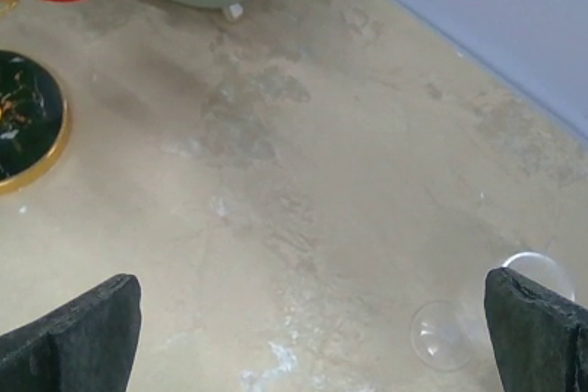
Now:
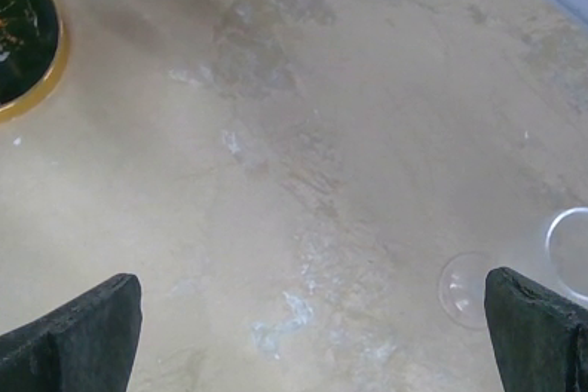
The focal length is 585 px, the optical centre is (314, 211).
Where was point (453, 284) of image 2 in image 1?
[423, 331]
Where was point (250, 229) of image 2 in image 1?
[237, 285]
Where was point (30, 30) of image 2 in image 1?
[37, 110]
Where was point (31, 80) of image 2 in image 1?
[36, 155]
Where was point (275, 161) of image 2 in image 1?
[259, 223]
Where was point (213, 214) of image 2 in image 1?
[203, 272]
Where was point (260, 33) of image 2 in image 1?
[243, 110]
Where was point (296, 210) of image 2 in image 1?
[278, 266]
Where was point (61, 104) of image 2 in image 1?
[64, 176]
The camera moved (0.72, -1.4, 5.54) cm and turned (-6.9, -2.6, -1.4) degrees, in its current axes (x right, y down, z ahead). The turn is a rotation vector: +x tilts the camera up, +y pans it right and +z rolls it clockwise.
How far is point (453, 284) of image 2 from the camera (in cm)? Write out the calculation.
Same point in image 1: (423, 331)
Lens distortion: small
With the camera's turn undone = (423, 331) rotated by (6.9, 2.6, 1.4) degrees = (446, 263)
Parallax in y = 263 - 284 = -21 px
Pixels from centre = 263 - 211 = 52 px
Depth = (focal length * move down - pixels from centre * move ahead) / parallax = (585 * (-1.4) - 52 * 5.54) / (-21) = (-819 - 288.08) / (-21) = -1107.08 / (-21) = 52.7 cm
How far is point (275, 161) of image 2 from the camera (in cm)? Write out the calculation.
Same point in image 1: (259, 223)
Lens distortion: small
With the camera's turn undone = (259, 223) rotated by (6.9, 2.6, 1.4) degrees = (286, 151)
Parallax in x = 286 - 275 = 11 px
Pixels from centre = 286 - 314 = -28 px
Depth = (focal length * move right - pixels from centre * move ahead) / parallax = (585 * 0.72 - (-28) * 5.54) / 11 = (421.2 - (-155.12)) / 11 = 576.32 / 11 = 52.4 cm
